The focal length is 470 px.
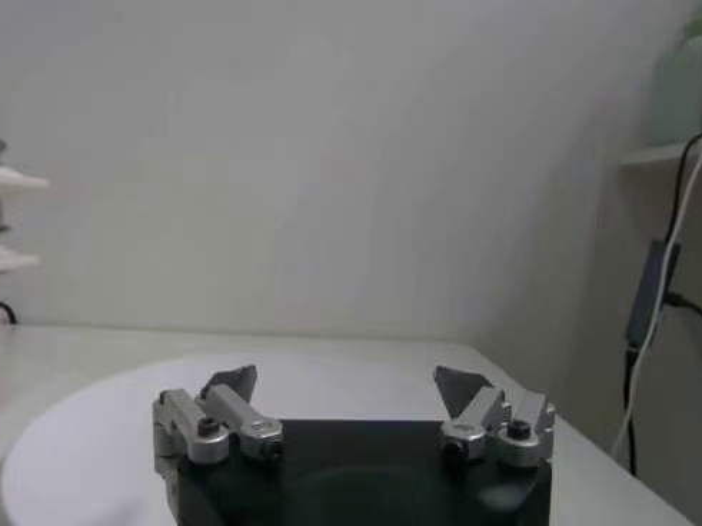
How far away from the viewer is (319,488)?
127 millimetres

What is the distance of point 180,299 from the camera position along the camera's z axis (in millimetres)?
638

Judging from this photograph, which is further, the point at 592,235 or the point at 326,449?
the point at 592,235

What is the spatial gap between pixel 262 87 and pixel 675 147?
54.1 cm

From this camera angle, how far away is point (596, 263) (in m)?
0.712

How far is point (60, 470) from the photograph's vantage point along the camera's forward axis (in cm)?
26.4

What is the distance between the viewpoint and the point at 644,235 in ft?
2.348

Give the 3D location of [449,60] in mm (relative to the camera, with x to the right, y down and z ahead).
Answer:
(133, -274, 642)

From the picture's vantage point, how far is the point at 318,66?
62.2 centimetres

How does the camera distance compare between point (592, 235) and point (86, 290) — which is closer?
point (86, 290)

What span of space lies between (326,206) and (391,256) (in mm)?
115

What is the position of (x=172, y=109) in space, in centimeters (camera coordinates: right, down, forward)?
(-23.7, -20.3, 60.7)

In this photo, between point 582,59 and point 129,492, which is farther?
point 582,59

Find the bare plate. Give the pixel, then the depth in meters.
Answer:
(119,428), 0.327 meters

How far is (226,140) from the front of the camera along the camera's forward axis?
0.620 metres

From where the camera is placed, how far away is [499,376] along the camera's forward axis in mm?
556

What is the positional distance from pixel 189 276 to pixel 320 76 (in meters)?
0.324

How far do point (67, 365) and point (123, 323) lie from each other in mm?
154
